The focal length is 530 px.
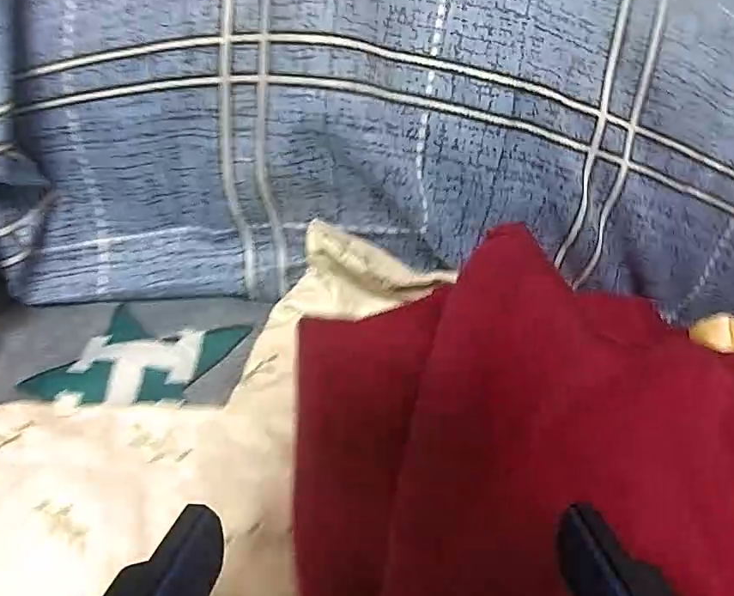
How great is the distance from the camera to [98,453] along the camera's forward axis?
0.165 m

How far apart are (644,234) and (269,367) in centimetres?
16.9

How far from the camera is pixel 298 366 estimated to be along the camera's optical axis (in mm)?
155

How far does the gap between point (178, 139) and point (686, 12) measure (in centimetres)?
21.3

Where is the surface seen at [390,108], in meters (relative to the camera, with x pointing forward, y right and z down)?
(0.186, 0.008, -0.070)

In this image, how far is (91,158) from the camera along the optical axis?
0.670 feet

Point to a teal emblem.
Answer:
(142, 367)

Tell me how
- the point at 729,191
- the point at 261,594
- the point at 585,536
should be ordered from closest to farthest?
the point at 585,536
the point at 261,594
the point at 729,191

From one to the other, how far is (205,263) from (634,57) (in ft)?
0.668

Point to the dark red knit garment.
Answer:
(631,496)

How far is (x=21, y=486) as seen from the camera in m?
0.150

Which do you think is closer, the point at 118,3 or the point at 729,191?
the point at 118,3

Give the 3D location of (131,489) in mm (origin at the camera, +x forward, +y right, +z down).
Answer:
(155, -79, 61)

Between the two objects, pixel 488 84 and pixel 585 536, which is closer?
pixel 585 536

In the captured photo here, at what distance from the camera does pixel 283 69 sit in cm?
17.8

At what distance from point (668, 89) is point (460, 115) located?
0.291 feet

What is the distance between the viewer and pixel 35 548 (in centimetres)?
13.4

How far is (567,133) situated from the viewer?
0.190 metres

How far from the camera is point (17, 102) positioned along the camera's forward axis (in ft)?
0.607
